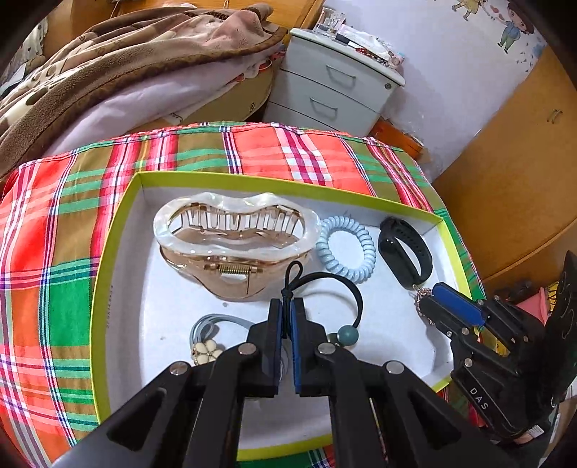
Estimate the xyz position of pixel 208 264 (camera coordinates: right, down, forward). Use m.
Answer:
(-0.038, 0.008, 0.105)

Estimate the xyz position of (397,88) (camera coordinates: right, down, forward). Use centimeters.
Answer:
(37.2, -52.9, 52.0)

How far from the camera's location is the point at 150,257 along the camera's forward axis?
0.395 ft

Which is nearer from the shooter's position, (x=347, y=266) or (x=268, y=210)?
(x=268, y=210)

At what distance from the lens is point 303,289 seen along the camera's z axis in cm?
14.2

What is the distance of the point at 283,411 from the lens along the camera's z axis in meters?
0.10

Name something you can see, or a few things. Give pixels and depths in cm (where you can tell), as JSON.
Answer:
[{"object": "black wristband", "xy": [405, 252]}, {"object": "wooden wardrobe", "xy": [523, 161]}, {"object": "blue coil hair tie", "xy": [346, 248]}, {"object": "teal bead", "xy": [346, 333], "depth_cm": 12.2}, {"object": "grey flower hair tie", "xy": [207, 345]}]

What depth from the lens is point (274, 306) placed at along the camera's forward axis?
0.11 meters

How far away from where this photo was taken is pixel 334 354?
7.5cm

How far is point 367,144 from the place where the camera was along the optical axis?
26.7cm

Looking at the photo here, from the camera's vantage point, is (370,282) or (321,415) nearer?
(321,415)

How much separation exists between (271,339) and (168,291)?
7.0 centimetres

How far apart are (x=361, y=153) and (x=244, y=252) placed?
0.699 feet

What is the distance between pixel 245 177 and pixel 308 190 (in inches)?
1.76

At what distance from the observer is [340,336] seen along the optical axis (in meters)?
0.12

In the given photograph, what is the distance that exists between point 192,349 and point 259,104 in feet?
2.60

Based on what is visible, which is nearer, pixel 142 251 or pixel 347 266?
pixel 142 251

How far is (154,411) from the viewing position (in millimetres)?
48
